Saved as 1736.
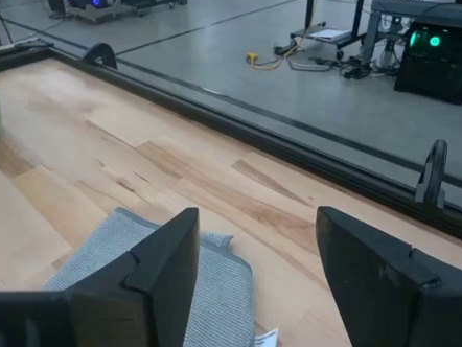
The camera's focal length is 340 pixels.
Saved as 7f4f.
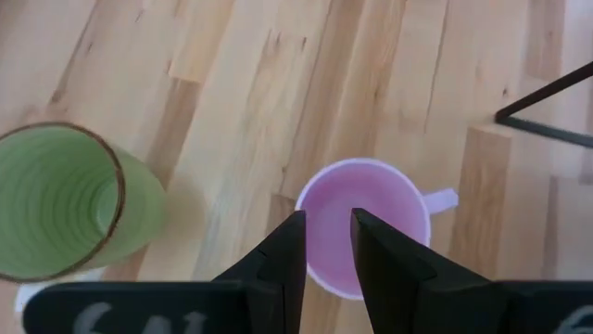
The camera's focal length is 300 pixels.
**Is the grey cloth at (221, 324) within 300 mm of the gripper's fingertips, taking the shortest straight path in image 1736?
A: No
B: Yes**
B

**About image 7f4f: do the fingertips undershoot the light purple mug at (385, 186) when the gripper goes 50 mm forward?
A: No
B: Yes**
B

